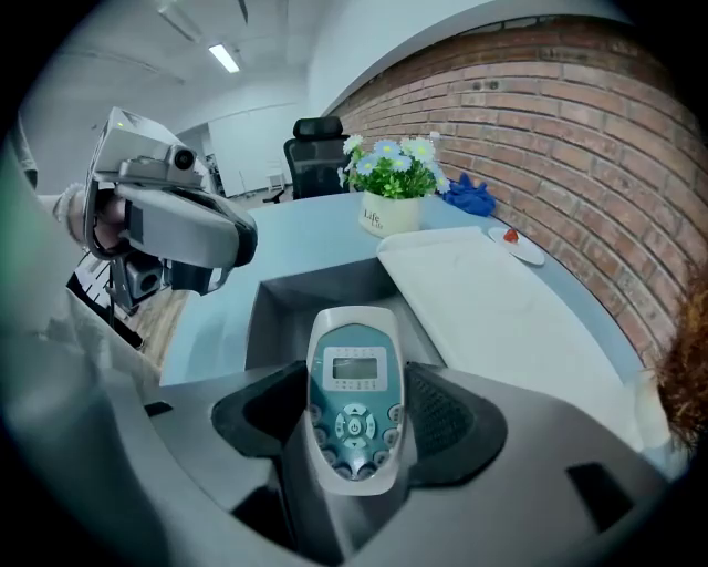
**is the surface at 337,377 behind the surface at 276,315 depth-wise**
Nope.

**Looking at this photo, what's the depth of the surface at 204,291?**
Looks like 10.8 cm.

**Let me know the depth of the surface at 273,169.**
It's roughly 335.4 cm from the lens.

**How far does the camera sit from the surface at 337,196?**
The depth is 54.3 cm.

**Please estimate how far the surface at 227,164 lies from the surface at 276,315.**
482.2 cm or so.

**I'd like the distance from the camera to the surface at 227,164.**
281.9 cm.

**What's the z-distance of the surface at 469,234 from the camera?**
The depth is 16.4 cm.

